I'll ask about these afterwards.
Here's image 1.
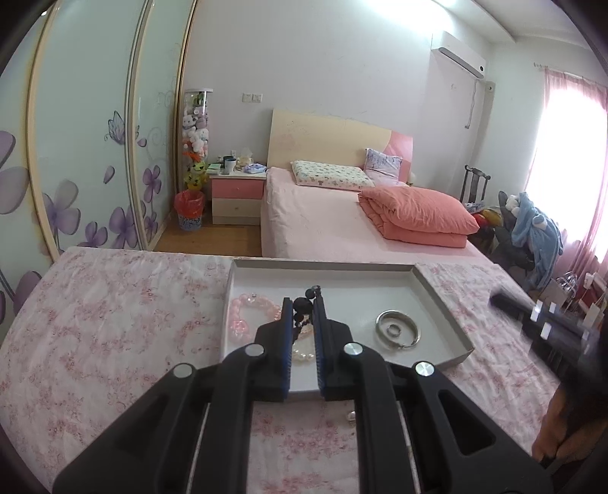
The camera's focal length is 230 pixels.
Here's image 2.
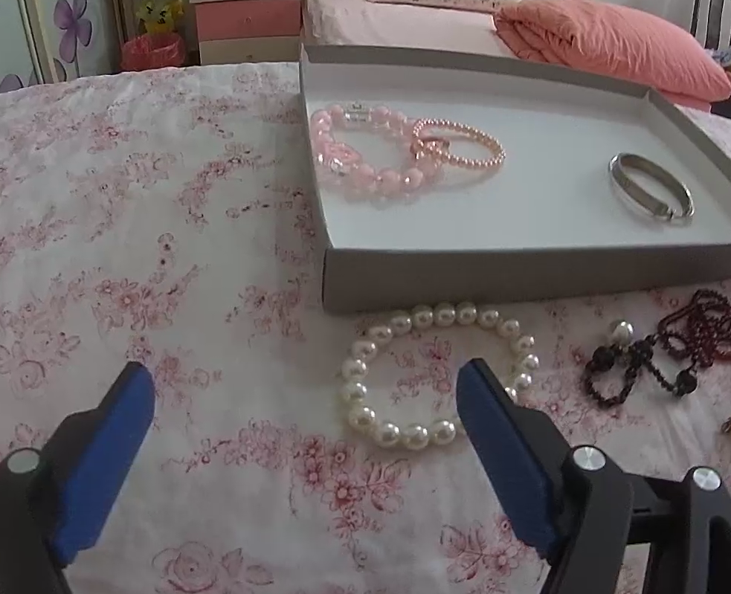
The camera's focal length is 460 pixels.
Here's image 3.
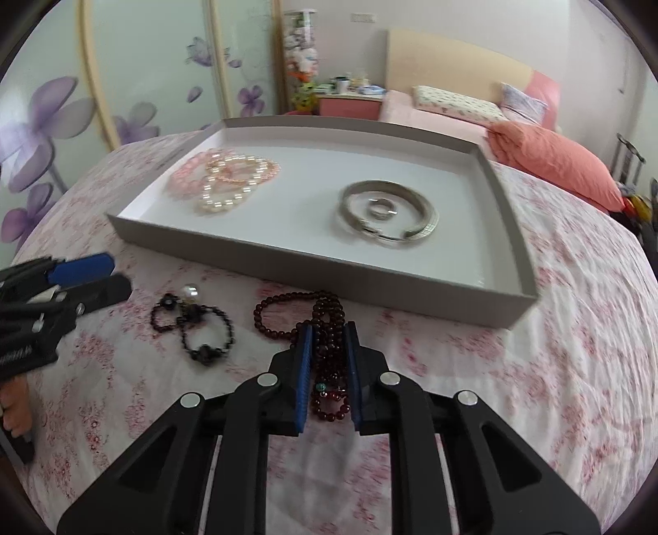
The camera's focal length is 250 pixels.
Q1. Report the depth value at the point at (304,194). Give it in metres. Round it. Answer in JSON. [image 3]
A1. {"result_m": 0.2}

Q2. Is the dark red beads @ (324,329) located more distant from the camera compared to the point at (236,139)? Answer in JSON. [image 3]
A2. {"result": false}

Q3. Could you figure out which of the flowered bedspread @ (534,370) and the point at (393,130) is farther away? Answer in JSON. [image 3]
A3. {"result": "point at (393,130)"}

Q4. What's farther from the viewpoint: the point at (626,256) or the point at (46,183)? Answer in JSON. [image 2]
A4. {"result": "point at (46,183)"}

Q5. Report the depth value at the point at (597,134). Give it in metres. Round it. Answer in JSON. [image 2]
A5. {"result_m": 0.3}

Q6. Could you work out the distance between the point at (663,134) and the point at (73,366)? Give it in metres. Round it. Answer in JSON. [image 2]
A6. {"result_m": 0.5}

